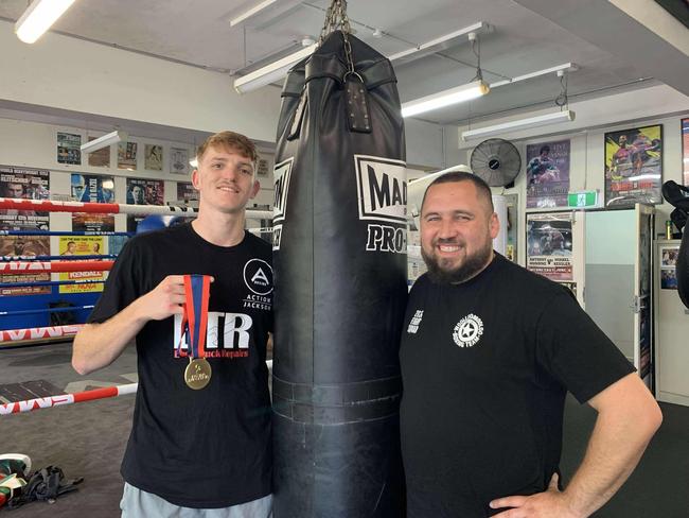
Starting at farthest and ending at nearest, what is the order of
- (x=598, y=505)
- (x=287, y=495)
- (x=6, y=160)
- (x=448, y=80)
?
(x=6, y=160) → (x=448, y=80) → (x=287, y=495) → (x=598, y=505)

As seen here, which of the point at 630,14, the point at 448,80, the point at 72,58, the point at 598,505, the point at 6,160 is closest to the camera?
the point at 598,505

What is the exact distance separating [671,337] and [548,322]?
541 centimetres

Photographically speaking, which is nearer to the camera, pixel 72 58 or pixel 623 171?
pixel 72 58

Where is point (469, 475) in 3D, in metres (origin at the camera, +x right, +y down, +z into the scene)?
(0.28, 0.49, 1.21)

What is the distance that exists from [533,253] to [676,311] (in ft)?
6.90

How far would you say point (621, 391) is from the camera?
1093 mm

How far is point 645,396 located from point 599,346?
14cm

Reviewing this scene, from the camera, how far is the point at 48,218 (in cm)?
825

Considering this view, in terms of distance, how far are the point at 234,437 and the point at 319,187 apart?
26.4 inches

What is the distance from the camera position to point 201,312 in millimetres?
1214

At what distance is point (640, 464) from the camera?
155 inches

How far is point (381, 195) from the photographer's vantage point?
51.8 inches

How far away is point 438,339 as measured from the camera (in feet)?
4.21

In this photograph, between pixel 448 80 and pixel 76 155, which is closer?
pixel 448 80

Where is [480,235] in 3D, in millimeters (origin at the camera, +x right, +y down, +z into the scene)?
(346, -61, 1354)

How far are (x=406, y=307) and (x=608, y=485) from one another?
60cm

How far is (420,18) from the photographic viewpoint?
15.2 ft

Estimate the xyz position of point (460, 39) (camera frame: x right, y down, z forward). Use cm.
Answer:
(110, -207, 504)

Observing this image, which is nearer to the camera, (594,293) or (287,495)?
(287,495)

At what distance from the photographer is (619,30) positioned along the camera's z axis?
3.37 m

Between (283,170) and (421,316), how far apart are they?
514 millimetres

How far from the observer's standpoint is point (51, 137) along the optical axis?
26.6ft
